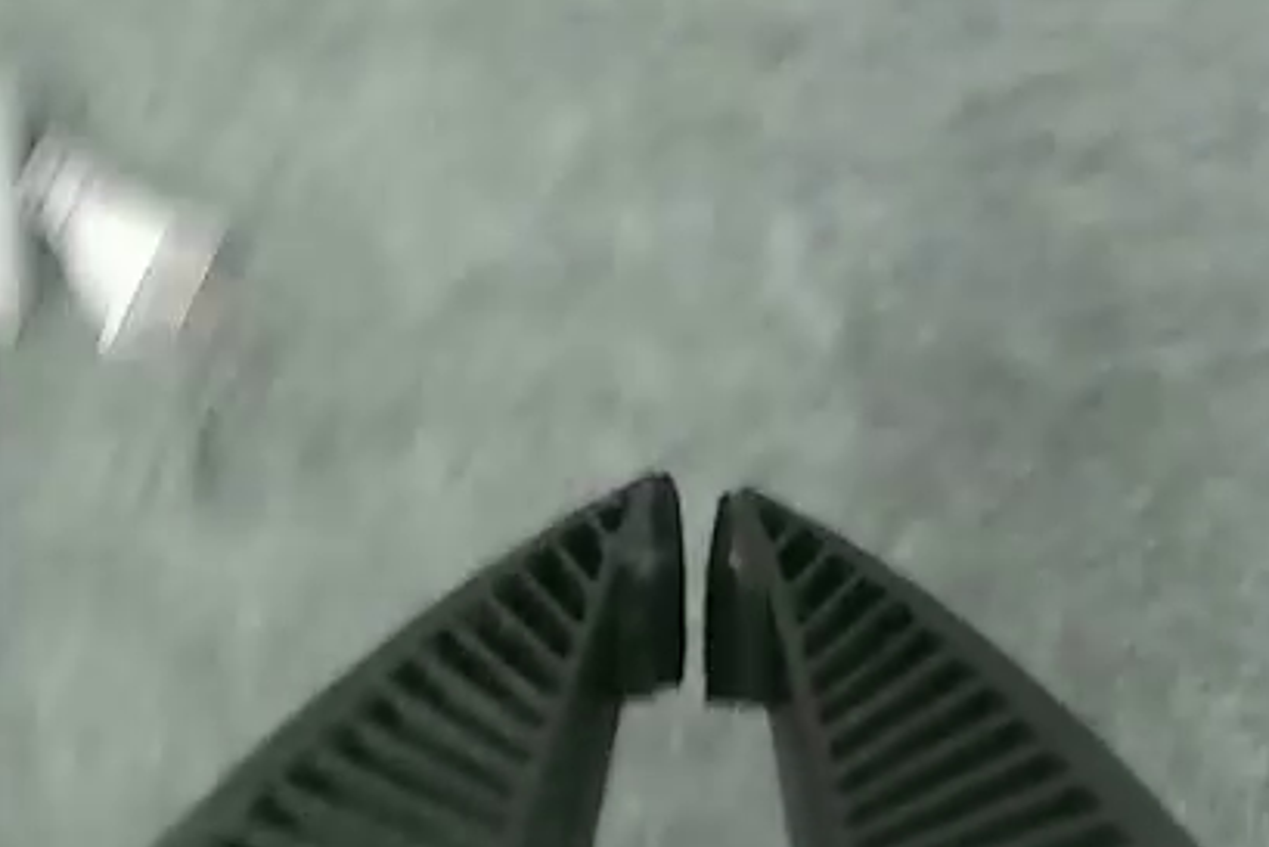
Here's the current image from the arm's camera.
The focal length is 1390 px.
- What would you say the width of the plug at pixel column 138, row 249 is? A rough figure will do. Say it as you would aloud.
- four centimetres
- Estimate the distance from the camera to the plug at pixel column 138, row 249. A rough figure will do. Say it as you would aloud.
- twenty-four centimetres
